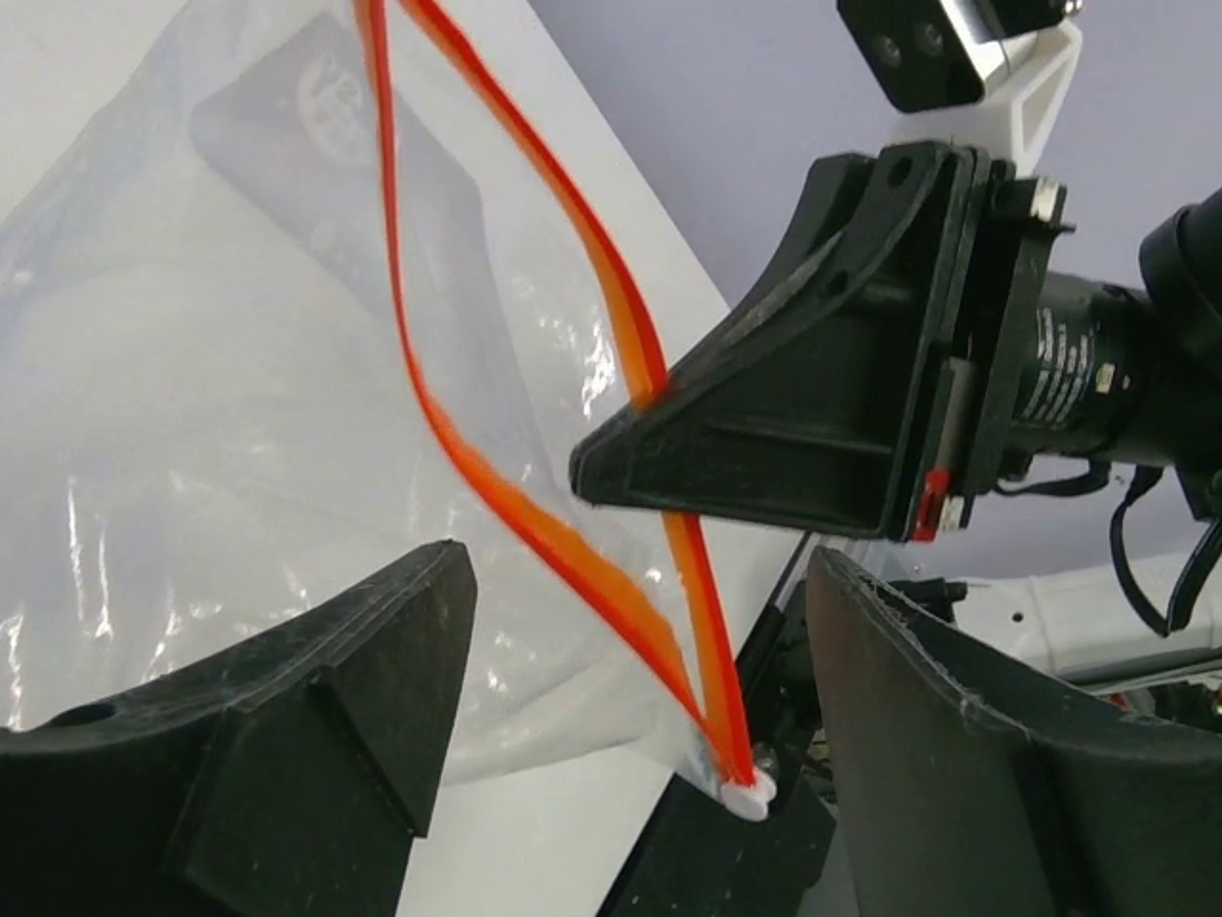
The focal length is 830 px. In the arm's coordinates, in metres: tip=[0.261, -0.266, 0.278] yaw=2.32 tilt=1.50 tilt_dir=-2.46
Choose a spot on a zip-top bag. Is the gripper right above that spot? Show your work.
Zip-top bag: pixel (128, 421)
Where the gripper would land: (148, 787)
Offset right in the image ≈ -0.055 m
Offset up in the image ≈ 0.140 m
Image right, in the arm's axes = (cos(yaw), sin(yaw)) = (cos(2.32), sin(2.32)) = (-0.681, 0.732)
Image up, in the arm's axes = (-sin(yaw), cos(yaw)) = (-0.732, -0.681)
Move = offset right * image right + offset up * image up = -0.055 * (-0.681, 0.732) + 0.140 * (-0.732, -0.681) = (-0.065, -0.136) m
Goal = tip + move = (0.261, -0.266) + (-0.065, -0.136) = (0.196, -0.402) m
Distance to move = sqrt((-0.065)^2 + (-0.136)^2) = 0.151 m
Lined up (within 0.02 m)? 0.151 >= 0.02, so no
